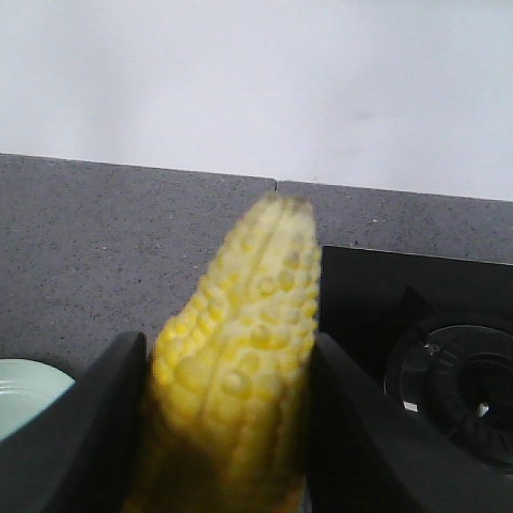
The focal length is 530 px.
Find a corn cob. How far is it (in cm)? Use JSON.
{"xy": [219, 448], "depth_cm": 9.7}
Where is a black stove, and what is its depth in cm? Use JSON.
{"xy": [462, 339], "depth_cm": 47.5}
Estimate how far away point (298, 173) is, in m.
0.664
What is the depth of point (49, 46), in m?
0.584
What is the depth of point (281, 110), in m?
0.600
